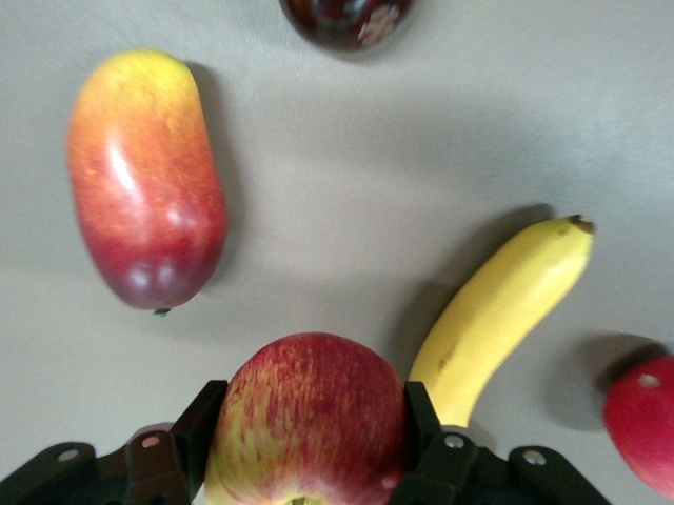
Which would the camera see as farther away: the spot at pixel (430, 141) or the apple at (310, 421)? The spot at pixel (430, 141).
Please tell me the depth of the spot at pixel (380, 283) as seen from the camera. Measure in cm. ~24.5 cm.
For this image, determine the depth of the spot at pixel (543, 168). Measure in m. ~0.219 m.
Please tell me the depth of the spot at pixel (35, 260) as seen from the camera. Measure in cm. ~24.1 cm.
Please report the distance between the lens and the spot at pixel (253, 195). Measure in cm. ~22.6 cm.
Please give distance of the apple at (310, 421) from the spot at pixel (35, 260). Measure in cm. ~21.7 cm.
